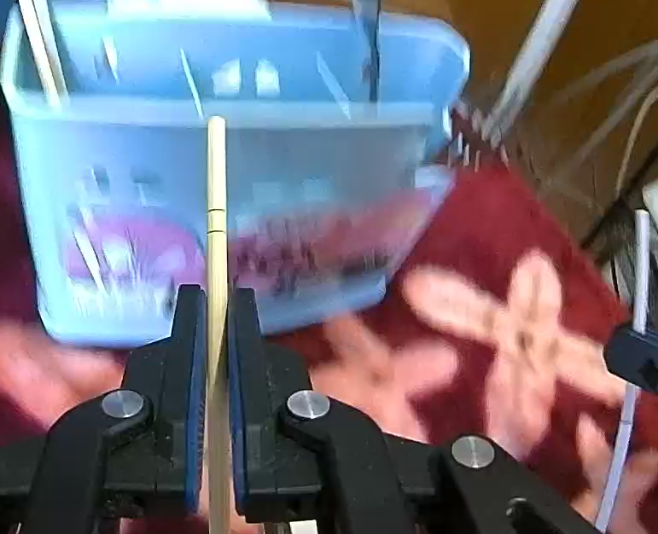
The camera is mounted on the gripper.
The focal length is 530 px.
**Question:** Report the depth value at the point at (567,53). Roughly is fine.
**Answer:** Its depth is about 50 in.

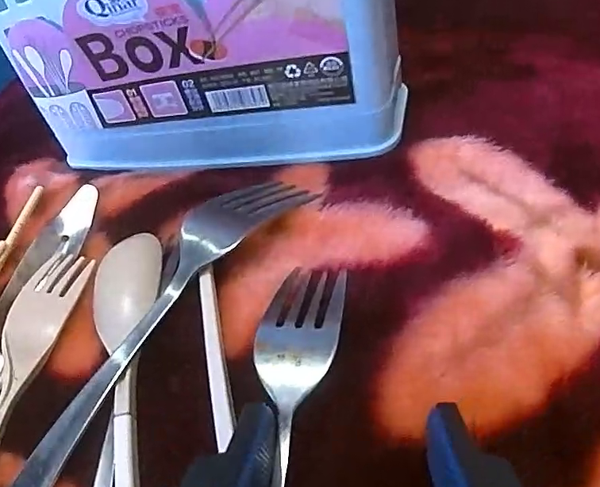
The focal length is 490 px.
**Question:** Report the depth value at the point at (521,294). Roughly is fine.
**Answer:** Its depth is about 5 in.

